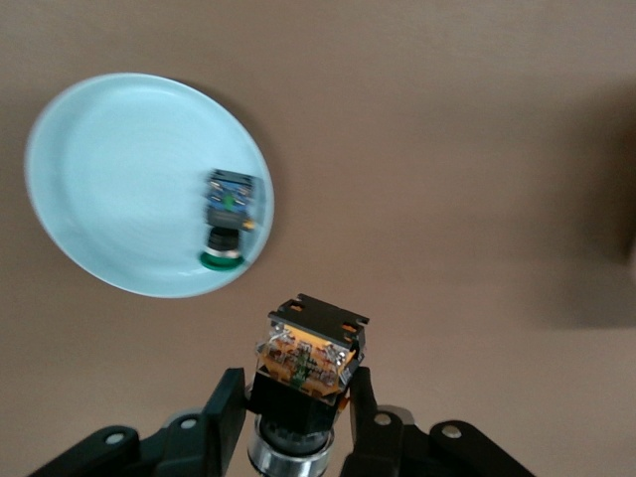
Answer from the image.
Camera-to-light blue plate @ column 119, row 179 range?
Options: 22.0 cm | 31.1 cm | 15.6 cm | 11.0 cm
Answer:
31.1 cm
Can you tell how far the orange switch @ column 307, row 348 is from the camera?
Options: 7.4 cm | 4.0 cm | 13.5 cm | 24.6 cm
Answer:
13.5 cm
camera to pixel column 533, row 260 distance pls
Options: 17.3 cm | 37.8 cm | 55.9 cm | 25.5 cm
Answer:
37.8 cm
How far away from the viewer does pixel column 200, row 76 sit?
Options: 49.3 cm | 16.6 cm | 28.6 cm
Answer:
28.6 cm
I'd like to know the distance between pixel column 555, row 252 and the light blue plate @ column 119, row 179.
Options: 75.6 cm | 40.3 cm
Answer:
40.3 cm
Next, the distance between pixel column 556, row 258 and the orange switch @ column 307, row 348.
Options: 92.6 cm | 56.2 cm | 34.1 cm | 152.5 cm
Answer:
34.1 cm
